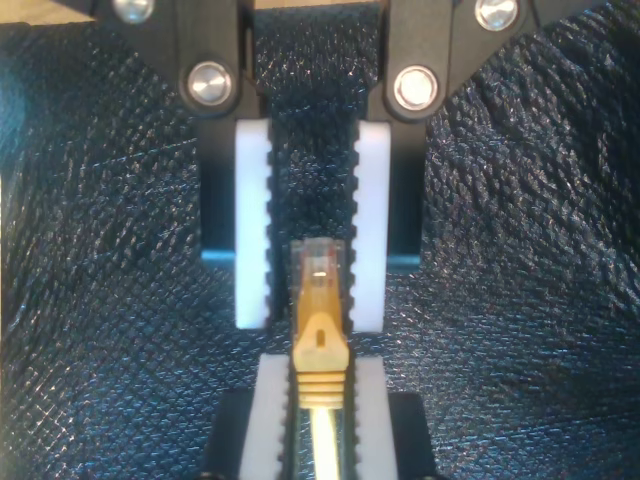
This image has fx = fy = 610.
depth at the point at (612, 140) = 18 inches
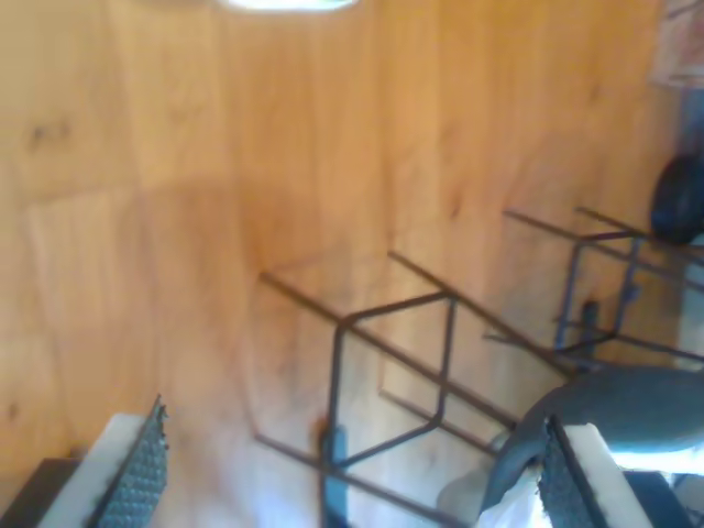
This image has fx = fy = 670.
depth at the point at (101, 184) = 14 inches
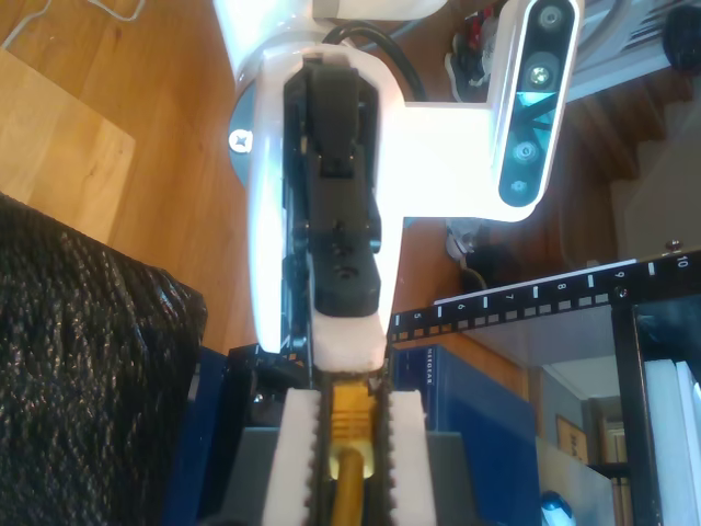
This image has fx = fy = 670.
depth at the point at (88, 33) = 65 inches
